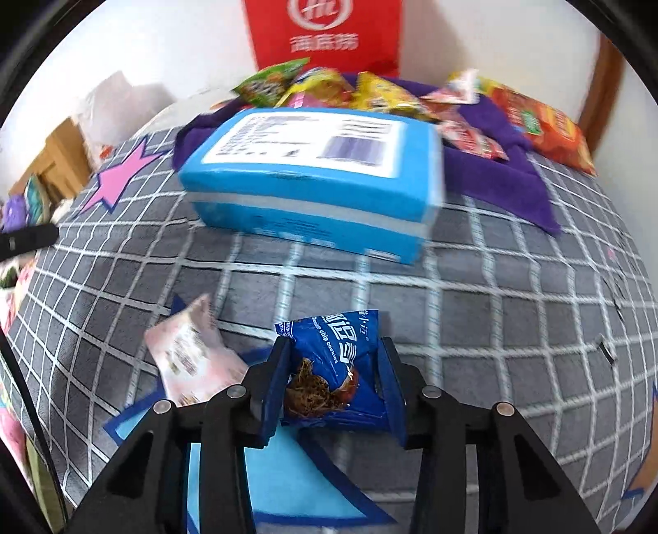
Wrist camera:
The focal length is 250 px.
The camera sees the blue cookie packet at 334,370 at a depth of 0.101 metres.
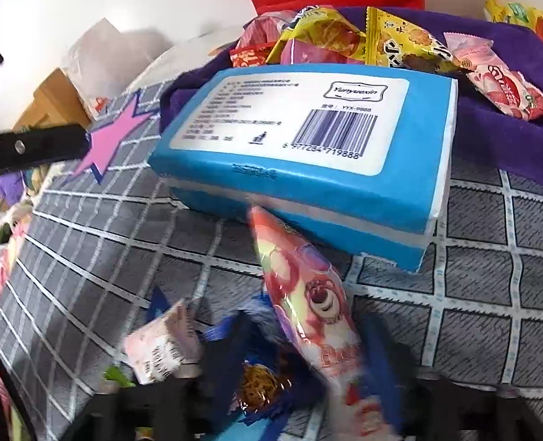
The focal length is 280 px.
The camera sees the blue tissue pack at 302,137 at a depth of 0.111 metres.
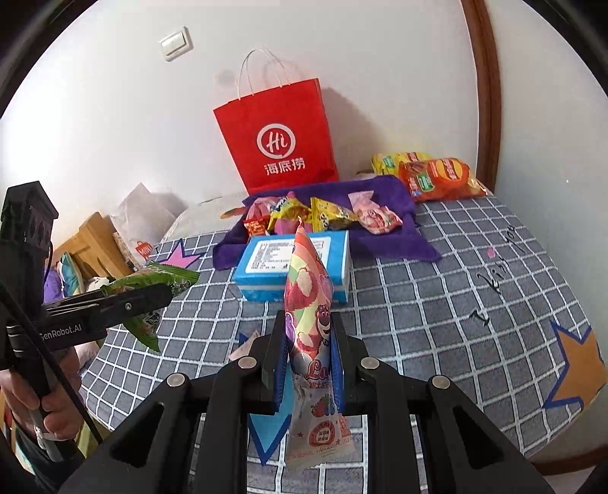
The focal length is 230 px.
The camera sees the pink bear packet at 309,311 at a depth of 0.103 metres.
